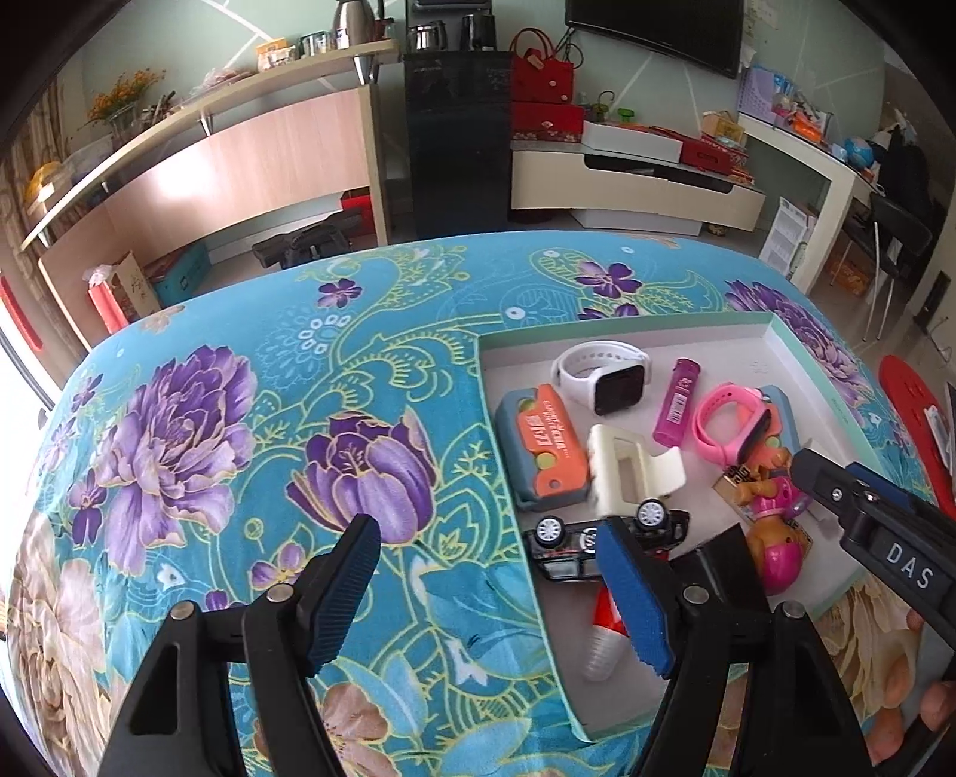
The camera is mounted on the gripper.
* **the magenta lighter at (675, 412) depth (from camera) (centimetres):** 21.3
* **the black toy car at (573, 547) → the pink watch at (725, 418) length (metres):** 0.166
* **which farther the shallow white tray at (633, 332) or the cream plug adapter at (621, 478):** shallow white tray
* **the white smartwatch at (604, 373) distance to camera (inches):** 8.0
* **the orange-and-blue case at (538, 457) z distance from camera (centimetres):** 18.8
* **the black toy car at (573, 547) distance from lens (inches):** 5.6
